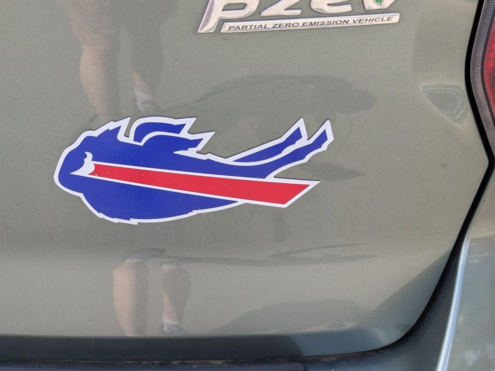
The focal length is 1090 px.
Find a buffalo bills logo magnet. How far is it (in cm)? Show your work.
Position in the image: (179, 170)
Opposite edges: (55, 175), (331, 141)
Size in the image = sqrt((331 - 55)^2 + (175 - 141)^2) = 278 px
Actual size ≈ 20.1 cm
Distance from the camera = focal length * actual size / size in the image = 1090 * 20.1 / 278 = 78.8 cm
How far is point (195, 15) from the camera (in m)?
0.738
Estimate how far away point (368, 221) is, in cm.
81.6
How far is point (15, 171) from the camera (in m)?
0.800
